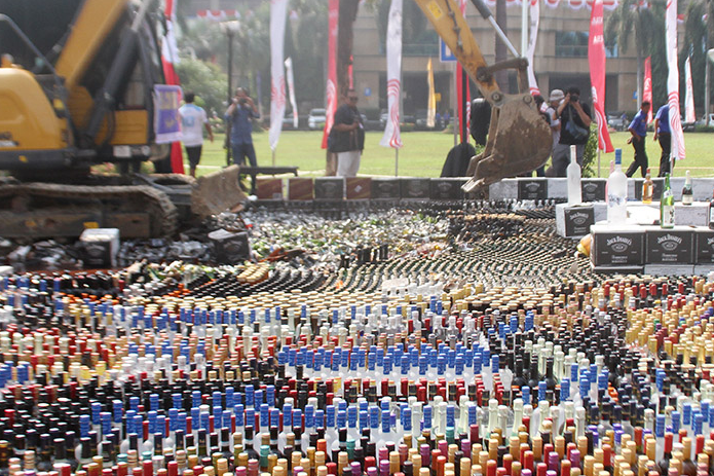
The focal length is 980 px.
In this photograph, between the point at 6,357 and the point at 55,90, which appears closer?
the point at 6,357

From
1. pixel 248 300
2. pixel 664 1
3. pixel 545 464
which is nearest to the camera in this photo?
pixel 545 464

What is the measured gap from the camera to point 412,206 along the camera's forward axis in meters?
16.3

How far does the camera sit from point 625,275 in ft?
33.3

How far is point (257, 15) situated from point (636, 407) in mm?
62161

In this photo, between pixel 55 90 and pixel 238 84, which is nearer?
pixel 55 90

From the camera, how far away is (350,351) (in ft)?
21.4

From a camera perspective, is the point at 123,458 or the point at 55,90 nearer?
the point at 123,458

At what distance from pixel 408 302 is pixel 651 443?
3.71 metres

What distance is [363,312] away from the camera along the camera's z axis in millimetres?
7703

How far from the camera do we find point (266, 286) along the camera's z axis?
9.47 m

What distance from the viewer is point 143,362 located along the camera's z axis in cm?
638

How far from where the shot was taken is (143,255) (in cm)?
1148

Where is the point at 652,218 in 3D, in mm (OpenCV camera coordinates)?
(3444, -227, 11159)

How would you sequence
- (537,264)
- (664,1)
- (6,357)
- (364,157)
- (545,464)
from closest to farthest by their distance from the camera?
(545,464)
(6,357)
(537,264)
(364,157)
(664,1)

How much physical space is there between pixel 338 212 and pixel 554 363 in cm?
1005

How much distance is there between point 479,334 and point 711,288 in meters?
2.89

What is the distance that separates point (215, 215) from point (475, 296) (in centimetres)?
588

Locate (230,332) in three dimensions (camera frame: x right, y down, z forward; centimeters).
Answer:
(-93, 70, 734)

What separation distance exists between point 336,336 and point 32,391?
6.71 ft

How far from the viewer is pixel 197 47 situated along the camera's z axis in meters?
62.3

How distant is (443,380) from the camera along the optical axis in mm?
5782

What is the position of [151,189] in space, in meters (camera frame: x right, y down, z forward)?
(-2.53, -0.60, 12.26)
